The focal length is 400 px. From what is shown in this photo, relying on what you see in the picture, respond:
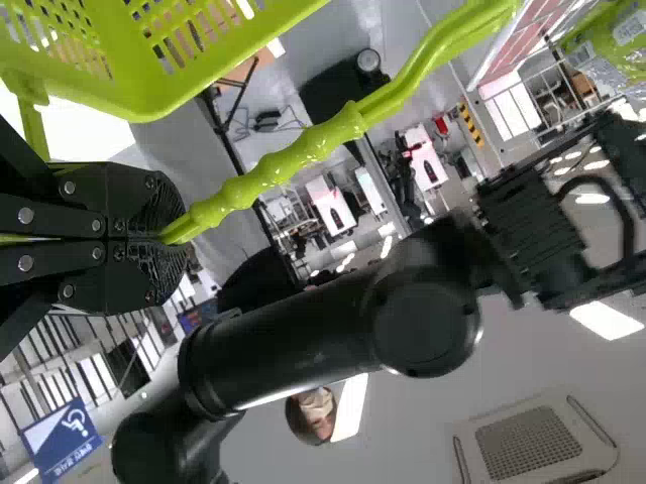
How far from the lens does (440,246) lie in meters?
0.27

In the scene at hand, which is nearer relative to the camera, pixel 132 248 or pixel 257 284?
pixel 132 248

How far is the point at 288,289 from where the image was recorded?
156.1cm

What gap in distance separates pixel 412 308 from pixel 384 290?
20 millimetres

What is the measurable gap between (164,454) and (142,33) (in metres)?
0.36

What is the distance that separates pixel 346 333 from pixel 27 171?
196 millimetres

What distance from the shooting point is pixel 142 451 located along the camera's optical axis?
0.35 m

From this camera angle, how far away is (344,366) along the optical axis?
275mm

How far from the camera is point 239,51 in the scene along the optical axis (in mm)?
315

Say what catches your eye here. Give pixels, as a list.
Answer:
- light-green basket handle (303, 161)

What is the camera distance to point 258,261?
157.5cm

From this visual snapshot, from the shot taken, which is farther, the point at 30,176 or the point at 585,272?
the point at 585,272

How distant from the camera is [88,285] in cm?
17.9

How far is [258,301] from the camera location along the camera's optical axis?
155.0 cm

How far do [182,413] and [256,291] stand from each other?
4.007 feet

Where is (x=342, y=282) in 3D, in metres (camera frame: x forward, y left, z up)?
(0.287, -0.015, -0.032)

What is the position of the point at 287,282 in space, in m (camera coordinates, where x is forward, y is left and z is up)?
(1.567, 0.138, -0.177)

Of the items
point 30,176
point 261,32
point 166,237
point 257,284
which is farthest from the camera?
point 257,284
